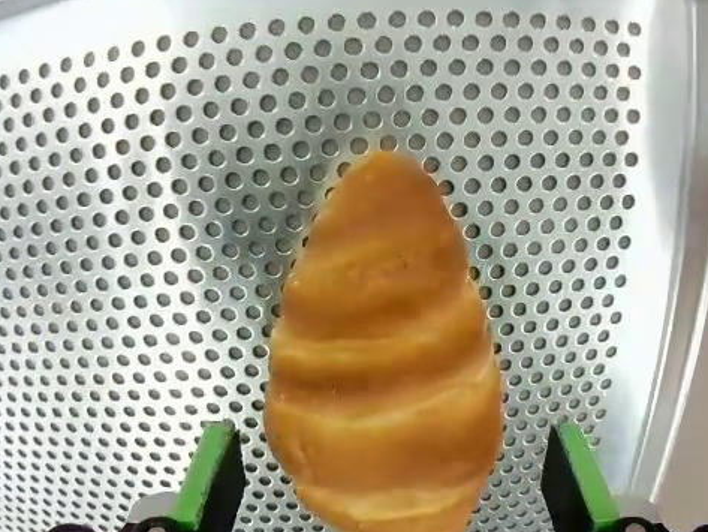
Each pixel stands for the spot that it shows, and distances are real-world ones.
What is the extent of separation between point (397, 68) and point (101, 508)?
0.205 m

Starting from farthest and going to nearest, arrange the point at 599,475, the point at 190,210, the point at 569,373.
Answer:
1. the point at 569,373
2. the point at 190,210
3. the point at 599,475

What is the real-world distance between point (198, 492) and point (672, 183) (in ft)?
0.542

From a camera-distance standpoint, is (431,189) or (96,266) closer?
(431,189)

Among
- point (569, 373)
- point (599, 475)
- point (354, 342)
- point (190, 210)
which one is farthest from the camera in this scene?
point (569, 373)

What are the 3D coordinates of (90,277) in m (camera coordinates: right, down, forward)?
(-0.085, 0.003, 0.162)

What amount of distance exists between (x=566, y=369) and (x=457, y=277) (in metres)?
0.074

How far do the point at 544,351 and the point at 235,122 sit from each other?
0.124m

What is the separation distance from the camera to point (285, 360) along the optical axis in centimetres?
14.3

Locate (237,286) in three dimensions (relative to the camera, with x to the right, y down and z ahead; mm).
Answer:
(-36, 6, 167)

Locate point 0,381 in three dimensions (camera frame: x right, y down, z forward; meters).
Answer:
(-0.138, 0.043, 0.176)

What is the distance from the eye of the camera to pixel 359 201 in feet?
0.436

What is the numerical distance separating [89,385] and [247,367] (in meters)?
0.061

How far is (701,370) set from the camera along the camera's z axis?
0.186 meters

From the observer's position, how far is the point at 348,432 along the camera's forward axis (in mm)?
133

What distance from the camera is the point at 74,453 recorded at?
0.187 meters

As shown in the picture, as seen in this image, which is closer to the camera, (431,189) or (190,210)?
(431,189)

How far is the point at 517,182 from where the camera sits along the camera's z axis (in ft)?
0.511

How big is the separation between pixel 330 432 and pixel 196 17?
11.8 centimetres

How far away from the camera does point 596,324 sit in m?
0.174

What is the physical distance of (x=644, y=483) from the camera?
7.73 inches

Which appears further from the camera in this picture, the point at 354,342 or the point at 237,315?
the point at 237,315

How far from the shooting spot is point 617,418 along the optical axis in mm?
190
